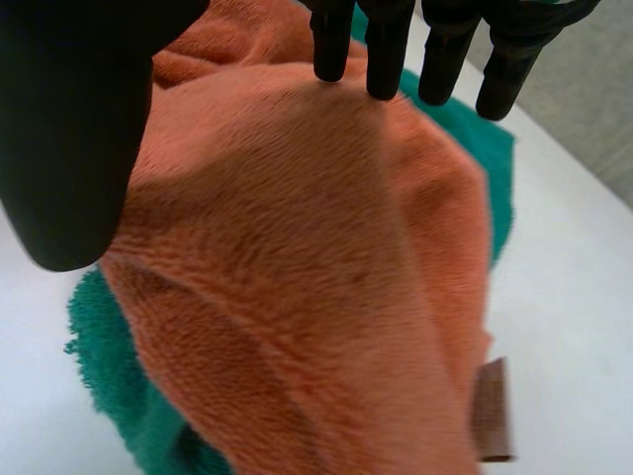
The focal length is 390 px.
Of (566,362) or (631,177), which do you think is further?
(631,177)

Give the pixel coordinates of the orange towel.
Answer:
[317,247]

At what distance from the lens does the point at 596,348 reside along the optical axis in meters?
0.30

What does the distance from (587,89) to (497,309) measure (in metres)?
0.48

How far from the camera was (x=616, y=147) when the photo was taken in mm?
558

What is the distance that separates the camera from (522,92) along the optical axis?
25.76 inches

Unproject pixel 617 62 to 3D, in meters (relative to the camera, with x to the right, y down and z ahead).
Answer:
(0.429, -0.242, 0.544)

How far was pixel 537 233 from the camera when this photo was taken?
0.39 metres

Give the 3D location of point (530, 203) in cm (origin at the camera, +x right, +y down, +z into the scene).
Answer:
(24.0, -3.4, 42.7)

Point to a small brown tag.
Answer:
[491,411]

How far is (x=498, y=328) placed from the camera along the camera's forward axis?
27.6 centimetres

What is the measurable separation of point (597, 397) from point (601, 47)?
52.6 centimetres

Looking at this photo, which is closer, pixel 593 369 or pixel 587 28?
pixel 593 369

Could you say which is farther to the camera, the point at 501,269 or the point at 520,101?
the point at 520,101

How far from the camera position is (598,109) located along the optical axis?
0.57 meters

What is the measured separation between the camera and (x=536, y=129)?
61.9 cm

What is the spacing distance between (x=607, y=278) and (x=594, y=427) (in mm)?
193

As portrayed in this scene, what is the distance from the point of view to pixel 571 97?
59.7cm

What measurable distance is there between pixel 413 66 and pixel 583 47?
0.819 ft
